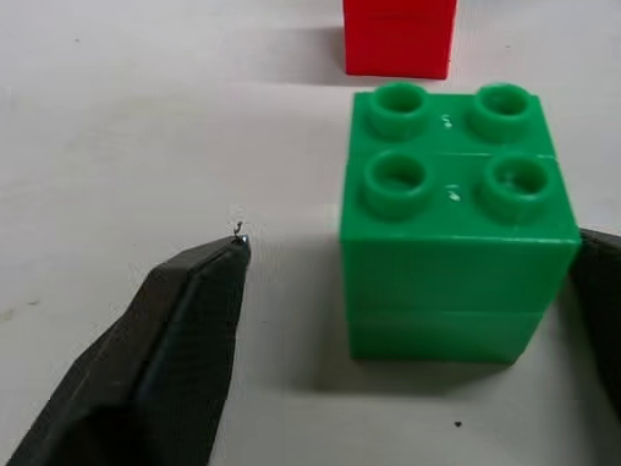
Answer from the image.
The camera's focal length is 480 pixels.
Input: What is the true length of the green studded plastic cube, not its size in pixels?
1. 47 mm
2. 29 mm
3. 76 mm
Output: 1
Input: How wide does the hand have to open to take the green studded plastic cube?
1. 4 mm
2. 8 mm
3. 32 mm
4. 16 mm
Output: 3
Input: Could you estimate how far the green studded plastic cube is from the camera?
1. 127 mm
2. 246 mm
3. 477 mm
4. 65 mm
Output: 4
